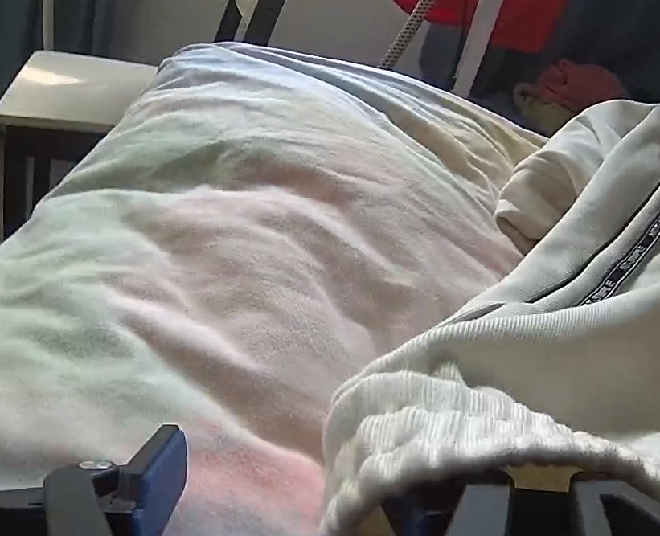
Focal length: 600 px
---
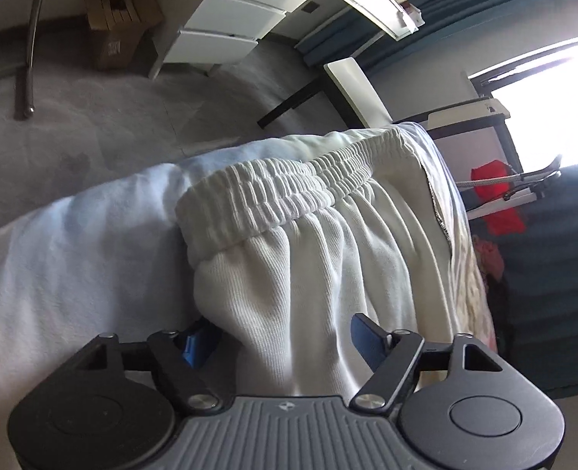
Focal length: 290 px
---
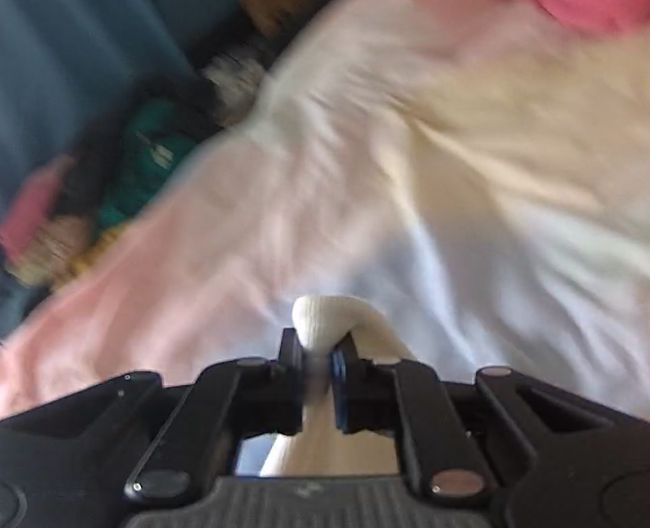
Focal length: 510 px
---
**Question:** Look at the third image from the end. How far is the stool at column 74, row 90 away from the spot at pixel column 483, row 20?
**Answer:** About 81.4 cm.

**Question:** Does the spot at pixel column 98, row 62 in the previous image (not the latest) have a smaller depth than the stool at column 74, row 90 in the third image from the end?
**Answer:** Yes.

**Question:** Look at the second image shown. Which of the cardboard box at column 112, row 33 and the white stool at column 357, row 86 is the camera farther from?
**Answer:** The white stool.

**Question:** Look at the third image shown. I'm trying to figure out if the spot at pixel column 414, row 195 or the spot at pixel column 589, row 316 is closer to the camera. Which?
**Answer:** The spot at pixel column 589, row 316.

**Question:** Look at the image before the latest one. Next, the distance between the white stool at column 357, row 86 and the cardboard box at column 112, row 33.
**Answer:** About 98.7 cm.

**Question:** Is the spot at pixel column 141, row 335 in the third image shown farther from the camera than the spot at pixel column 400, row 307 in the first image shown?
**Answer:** Yes.

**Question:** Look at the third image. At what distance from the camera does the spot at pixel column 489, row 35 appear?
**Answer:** About 56.8 cm.

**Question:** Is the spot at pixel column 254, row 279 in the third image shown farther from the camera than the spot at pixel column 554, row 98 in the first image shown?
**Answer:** No.

